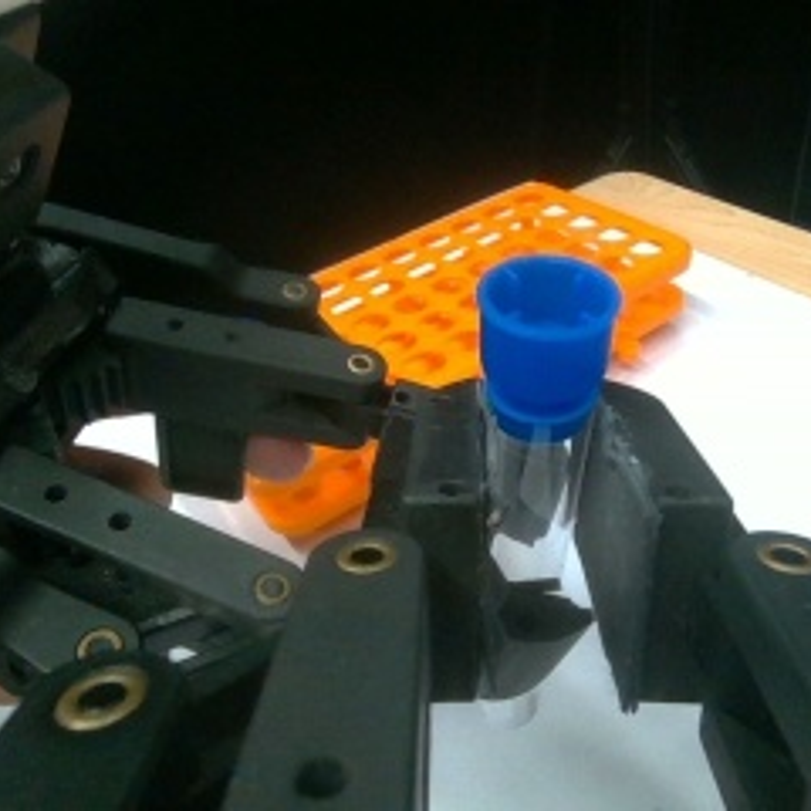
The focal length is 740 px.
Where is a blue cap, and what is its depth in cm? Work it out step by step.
Location: (549, 299)
Edge pixels: (549, 255), (549, 437)
Apparent size = 437 - 255 = 182 px
Physical size: about 1.9 cm
Distance from the camera = focal length * physical size / apparent size = 740 * 1.9 / 182 = 7.7 cm
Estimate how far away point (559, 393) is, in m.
0.07
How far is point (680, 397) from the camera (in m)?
0.35
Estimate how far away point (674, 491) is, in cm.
7.3
